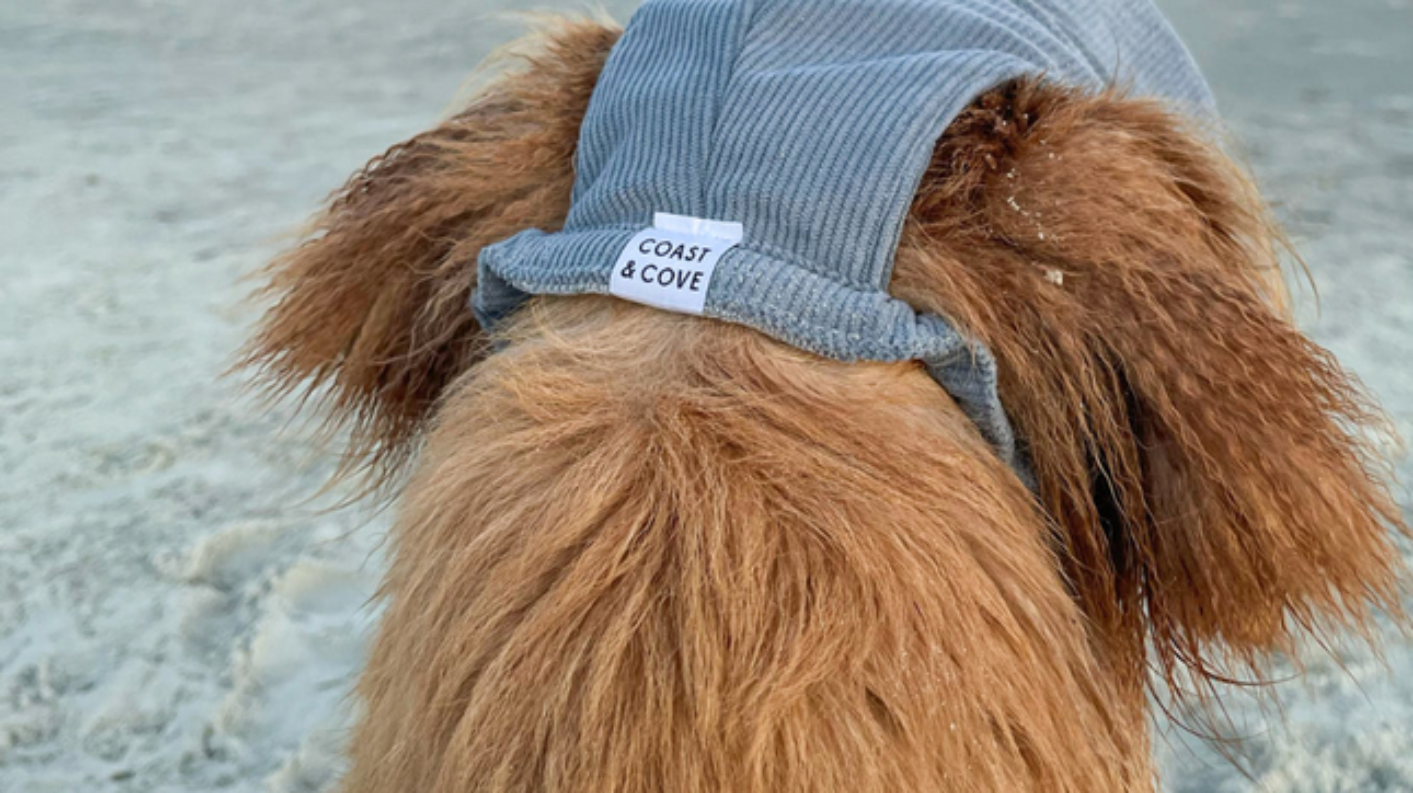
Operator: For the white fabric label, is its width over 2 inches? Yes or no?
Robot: no
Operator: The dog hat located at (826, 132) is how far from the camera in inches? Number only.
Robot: 21.9
